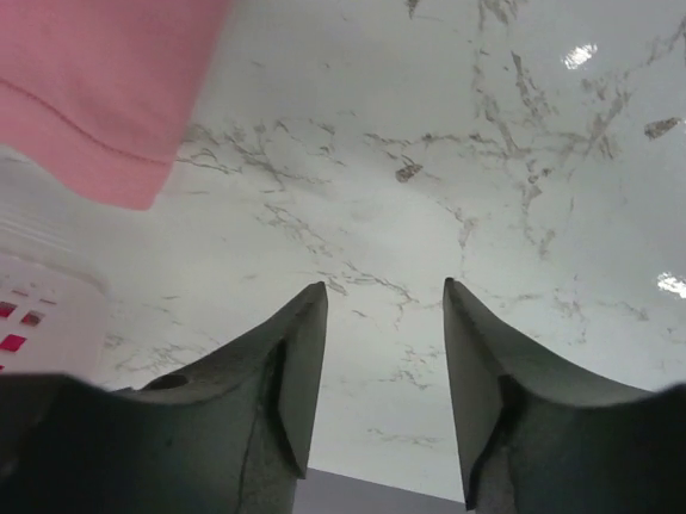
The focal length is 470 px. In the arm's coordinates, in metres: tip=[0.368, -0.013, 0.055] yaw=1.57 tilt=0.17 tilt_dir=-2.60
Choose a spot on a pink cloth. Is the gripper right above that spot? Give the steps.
Pink cloth: pixel (110, 28)
Where the gripper would land: (394, 206)
Error right in the picture ≈ -0.085 m
Error up in the picture ≈ 0.068 m
Picture right, in the arm's axes = (cos(yaw), sin(yaw)) = (cos(1.57), sin(1.57)) = (0.001, 1.000)
Picture up, in the arm's axes = (-sin(yaw), cos(yaw)) = (-1.000, 0.001)
Move = error right * picture right + error up * picture up = -0.085 * (0.001, 1.000) + 0.068 * (-1.000, 0.001) = (-0.068, -0.085) m
New position = tip + move = (0.368, -0.013) + (-0.068, -0.085) = (0.300, -0.098) m
Distance to move = sqrt((-0.068)^2 + (-0.085)^2) = 0.109 m
Lined up (within 0.02 m)? 0.109 >= 0.02, so no
